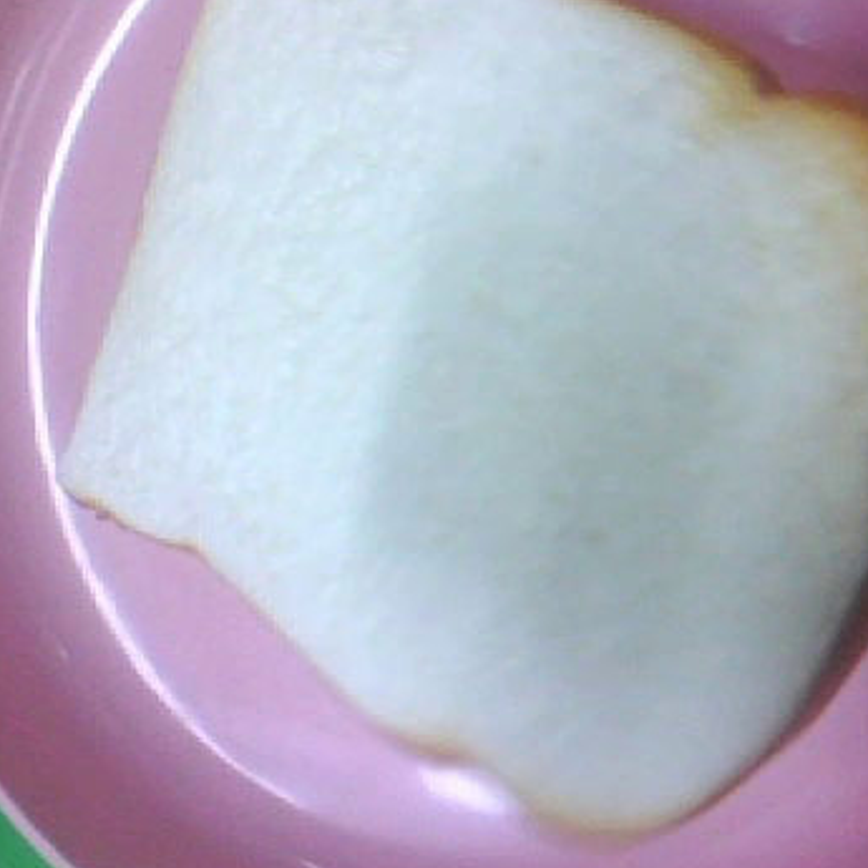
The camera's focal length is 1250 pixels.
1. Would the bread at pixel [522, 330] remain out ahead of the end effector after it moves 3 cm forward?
Yes.
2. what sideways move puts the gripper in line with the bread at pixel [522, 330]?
Approximately 1.6 cm right.
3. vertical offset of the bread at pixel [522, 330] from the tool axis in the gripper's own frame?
About 1.1 cm up.
